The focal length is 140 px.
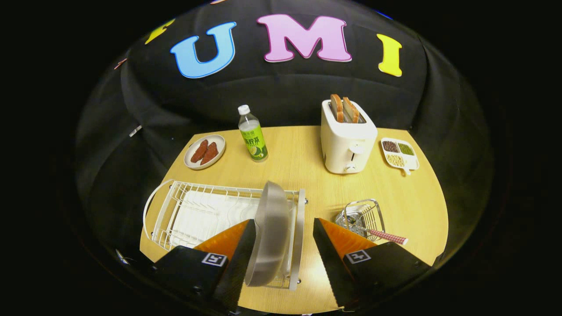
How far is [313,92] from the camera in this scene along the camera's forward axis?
1.648ft

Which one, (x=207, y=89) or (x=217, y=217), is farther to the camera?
(x=207, y=89)

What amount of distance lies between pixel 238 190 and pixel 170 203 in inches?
11.53

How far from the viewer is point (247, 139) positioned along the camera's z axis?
38.7cm

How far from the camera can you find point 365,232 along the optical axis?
0.244 meters

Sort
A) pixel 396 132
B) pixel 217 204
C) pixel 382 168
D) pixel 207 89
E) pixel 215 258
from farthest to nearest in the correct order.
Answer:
pixel 396 132
pixel 207 89
pixel 382 168
pixel 217 204
pixel 215 258

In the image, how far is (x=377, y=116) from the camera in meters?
0.579

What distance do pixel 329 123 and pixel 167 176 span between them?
64.9 centimetres

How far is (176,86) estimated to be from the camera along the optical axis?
41.8 cm

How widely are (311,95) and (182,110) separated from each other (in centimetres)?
62.1

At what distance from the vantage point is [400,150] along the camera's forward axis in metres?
0.402

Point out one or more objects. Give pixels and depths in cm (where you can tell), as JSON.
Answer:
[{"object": "white toaster", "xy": [347, 140], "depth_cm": 29.2}, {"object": "green-labelled bottle", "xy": [253, 133], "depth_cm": 37.4}, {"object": "small wire basket", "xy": [362, 212]}, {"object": "white wire dish rack", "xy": [192, 210]}, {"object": "spoon", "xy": [373, 232], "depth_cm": 20.2}, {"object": "grey plate", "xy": [271, 233]}]

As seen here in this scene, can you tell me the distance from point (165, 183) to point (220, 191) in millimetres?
280

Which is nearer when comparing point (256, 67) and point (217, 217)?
point (217, 217)

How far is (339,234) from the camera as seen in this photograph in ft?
0.332

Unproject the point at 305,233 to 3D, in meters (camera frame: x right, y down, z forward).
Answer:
(0.047, 0.180, 0.288)

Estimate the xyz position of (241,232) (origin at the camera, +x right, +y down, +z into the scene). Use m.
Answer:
(-0.038, 0.070, 0.110)

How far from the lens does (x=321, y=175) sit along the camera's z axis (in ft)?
1.321
